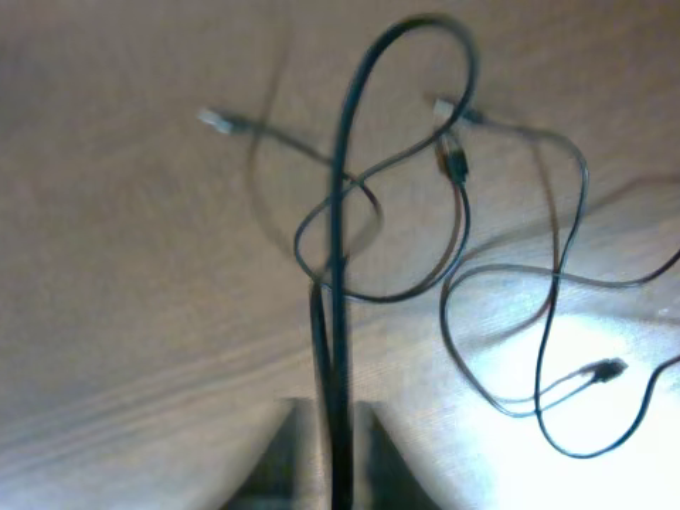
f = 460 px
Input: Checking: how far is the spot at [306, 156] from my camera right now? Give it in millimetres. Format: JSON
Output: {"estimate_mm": 307}
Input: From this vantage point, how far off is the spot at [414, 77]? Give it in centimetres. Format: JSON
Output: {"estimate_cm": 30.2}
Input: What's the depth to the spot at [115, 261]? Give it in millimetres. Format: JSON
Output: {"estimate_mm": 313}
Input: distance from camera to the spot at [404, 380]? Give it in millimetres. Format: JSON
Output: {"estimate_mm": 333}
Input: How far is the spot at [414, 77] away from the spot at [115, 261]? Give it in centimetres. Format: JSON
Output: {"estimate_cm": 23.7}
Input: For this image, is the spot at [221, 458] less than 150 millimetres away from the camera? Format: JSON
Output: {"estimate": false}
